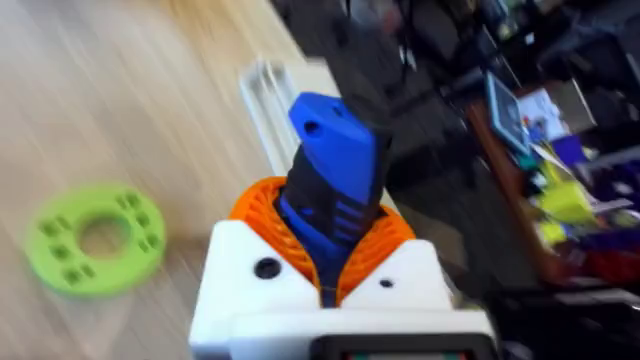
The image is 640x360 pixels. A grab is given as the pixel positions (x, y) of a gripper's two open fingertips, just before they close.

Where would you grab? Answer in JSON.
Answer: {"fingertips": [[58, 198], [138, 288]]}

